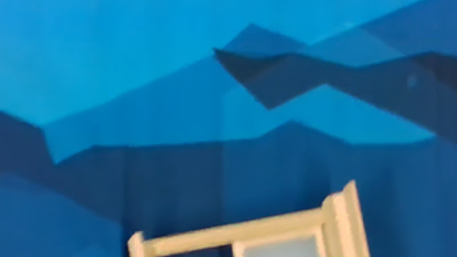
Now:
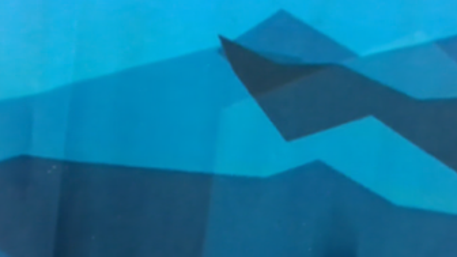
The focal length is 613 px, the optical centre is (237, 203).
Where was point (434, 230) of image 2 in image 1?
[382, 156]
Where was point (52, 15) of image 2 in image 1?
[101, 51]
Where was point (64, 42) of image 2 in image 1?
[111, 68]
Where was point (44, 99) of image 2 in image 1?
[103, 107]
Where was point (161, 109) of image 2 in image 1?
[180, 101]
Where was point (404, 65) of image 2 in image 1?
[341, 45]
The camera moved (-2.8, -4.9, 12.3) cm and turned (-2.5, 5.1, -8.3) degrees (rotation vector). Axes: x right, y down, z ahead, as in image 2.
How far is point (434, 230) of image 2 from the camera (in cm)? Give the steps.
Match in image 1: (382, 156)
Lens distortion: small
With the camera's turn undone = (382, 156) rotated by (2.5, -5.1, 8.3) degrees = (333, 147)
Shift in x = 333 − 434 = -101 px
Pixels from centre = 333 − 237 = 96 px
Depth = (focal length × move right − pixels from centre × move ahead) / shift = (613 × (-2.8) − 96 × 12.3) / (-101) = (-1716.4 − 1180.8) / (-101) = -2897.2 / (-101) = 28.7 cm
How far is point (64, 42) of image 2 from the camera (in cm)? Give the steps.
Match in image 1: (111, 68)
Lens distortion: small
With the camera's turn undone = (111, 68) rotated by (2.5, -5.1, 8.3) degrees = (75, 15)
Shift in y = 15 − 42 = -27 px
Pixels from centre = 15 − 203 = -188 px
Depth = (focal length × move down − pixels from centre × move ahead) / shift = (613 × (-4.9) − (-188) × 12.3) / (-27) = (-3003.7 − (-2312.4)) / (-27) = -691.3 / (-27) = 25.6 cm
